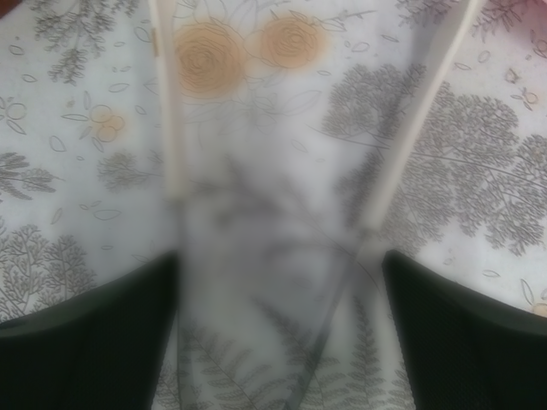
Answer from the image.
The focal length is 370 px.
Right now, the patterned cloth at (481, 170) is 0.10 m from the gripper tips.
